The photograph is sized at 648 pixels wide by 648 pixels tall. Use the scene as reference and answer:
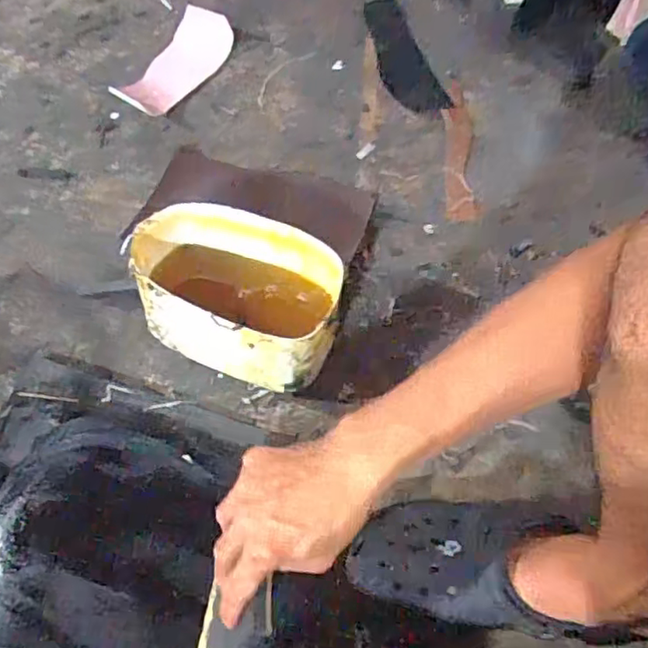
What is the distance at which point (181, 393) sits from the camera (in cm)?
62.5

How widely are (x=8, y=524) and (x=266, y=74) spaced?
0.697m

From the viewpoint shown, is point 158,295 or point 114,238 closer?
point 158,295

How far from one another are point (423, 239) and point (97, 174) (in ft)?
1.398

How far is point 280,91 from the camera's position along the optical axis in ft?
2.957

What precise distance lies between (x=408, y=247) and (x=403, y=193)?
9.1cm

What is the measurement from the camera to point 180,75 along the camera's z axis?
2.879ft

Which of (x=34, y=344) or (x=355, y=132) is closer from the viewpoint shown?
(x=34, y=344)

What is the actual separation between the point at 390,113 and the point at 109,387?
0.522 meters

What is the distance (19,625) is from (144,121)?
624mm

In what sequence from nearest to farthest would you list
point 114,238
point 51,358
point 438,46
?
point 51,358
point 114,238
point 438,46

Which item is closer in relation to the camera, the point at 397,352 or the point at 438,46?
the point at 397,352

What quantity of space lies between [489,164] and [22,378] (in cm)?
62.8

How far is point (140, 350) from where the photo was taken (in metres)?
0.648

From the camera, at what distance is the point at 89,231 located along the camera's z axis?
0.723m

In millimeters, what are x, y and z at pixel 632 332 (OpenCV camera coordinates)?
(108, 3, 224)

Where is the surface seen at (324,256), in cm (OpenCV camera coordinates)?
(-0.1, -6.3, 58.1)

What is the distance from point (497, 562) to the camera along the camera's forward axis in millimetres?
503

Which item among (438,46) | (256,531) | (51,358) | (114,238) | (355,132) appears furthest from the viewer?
(438,46)

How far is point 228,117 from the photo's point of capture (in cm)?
85.4

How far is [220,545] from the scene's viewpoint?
436 millimetres

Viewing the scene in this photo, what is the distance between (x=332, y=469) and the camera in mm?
406

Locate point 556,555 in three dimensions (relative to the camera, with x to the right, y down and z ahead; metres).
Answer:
(0.181, 0.181, 0.485)
